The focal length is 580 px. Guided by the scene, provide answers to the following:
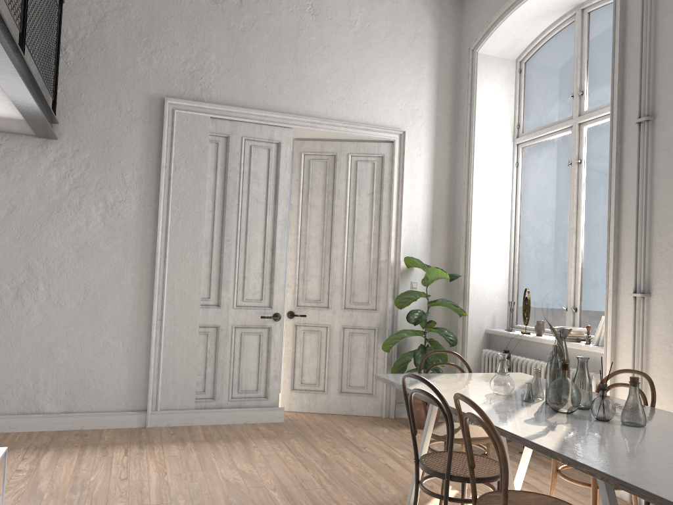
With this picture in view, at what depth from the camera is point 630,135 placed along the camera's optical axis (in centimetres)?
400

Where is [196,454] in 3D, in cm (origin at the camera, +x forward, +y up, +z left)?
(441, -149, 106)

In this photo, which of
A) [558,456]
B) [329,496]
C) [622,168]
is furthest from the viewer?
[622,168]

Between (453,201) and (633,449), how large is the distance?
422 cm

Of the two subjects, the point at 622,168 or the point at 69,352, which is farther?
the point at 69,352

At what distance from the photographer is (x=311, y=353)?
5.98 m

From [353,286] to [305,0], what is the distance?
286 centimetres

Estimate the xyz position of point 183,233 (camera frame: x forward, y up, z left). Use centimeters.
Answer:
(528, 22, 139)

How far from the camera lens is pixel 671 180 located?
12.0 feet

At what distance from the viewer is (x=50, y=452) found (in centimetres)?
430

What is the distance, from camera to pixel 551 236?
546 centimetres

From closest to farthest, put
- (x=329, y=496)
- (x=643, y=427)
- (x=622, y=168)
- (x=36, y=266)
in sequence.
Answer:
1. (x=643, y=427)
2. (x=329, y=496)
3. (x=622, y=168)
4. (x=36, y=266)

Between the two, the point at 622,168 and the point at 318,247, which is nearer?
the point at 622,168

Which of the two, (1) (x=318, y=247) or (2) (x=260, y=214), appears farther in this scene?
(1) (x=318, y=247)

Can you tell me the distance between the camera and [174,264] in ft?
17.2

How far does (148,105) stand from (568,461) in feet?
14.9

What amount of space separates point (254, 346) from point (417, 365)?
5.05 feet

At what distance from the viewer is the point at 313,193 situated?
19.9 ft

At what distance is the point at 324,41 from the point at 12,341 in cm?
394

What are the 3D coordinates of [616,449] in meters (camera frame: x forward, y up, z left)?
(2.18, -0.72, -1.05)

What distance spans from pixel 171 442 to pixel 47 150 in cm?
265

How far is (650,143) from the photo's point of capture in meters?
3.84

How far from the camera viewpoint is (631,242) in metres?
3.93
